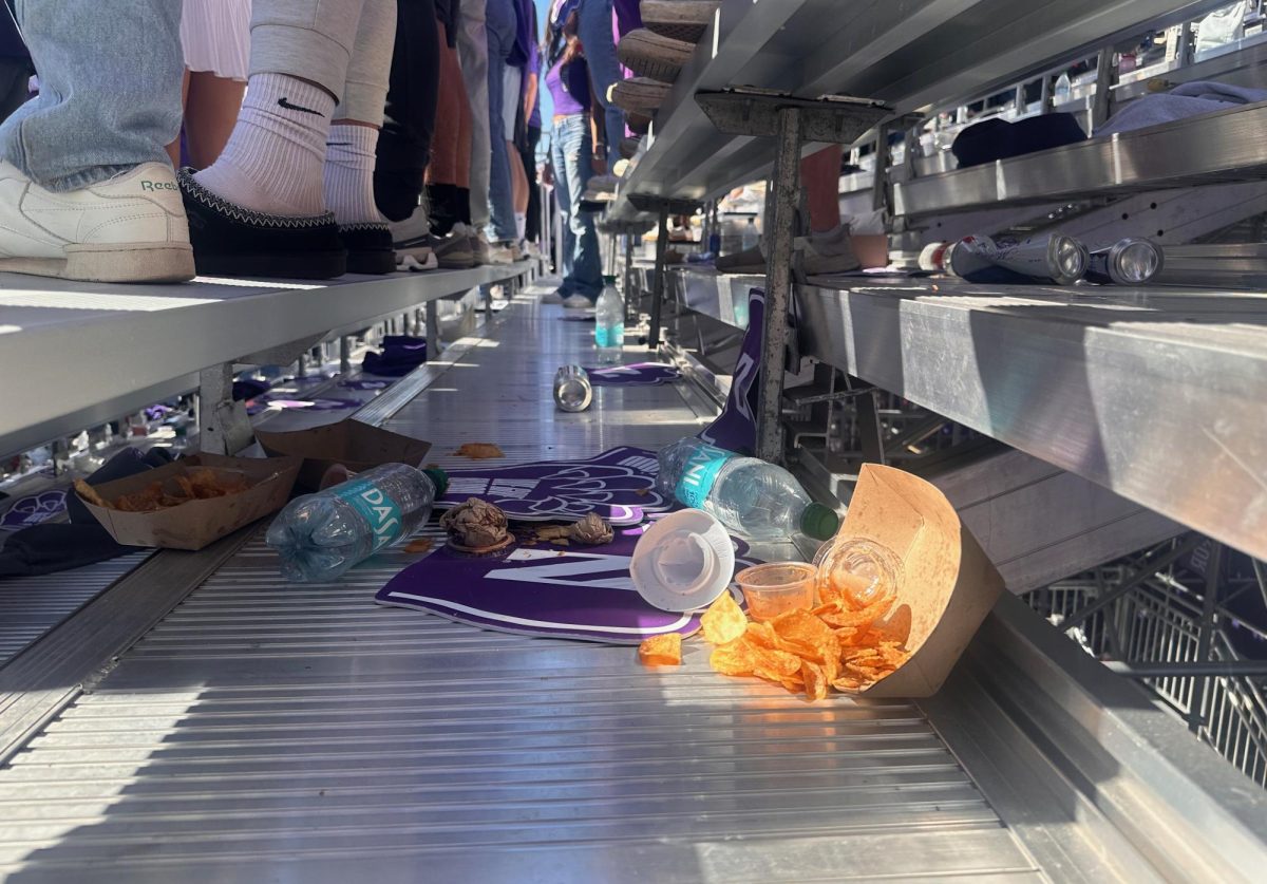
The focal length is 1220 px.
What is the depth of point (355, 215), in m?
1.535
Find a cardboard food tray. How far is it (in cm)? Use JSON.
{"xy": [926, 574], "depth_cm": 88.8}
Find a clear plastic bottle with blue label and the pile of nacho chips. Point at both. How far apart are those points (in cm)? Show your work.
Clear plastic bottle with blue label: pixel (353, 521), depth ≈ 106.6 cm
Pile of nacho chips: pixel (805, 644), depth ≈ 88.7 cm
Gap across the image ≈ 37.9 cm
Depth gap = 106.6 − 88.7 = 17.9 cm
Distance = √(gap across the image² + depth gap²) = √(37.9² + 17.9²) = 41.9 cm
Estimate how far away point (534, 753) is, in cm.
79.0
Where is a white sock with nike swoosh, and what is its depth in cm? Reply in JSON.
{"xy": [275, 148], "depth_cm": 116.4}
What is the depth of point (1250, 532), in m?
0.554
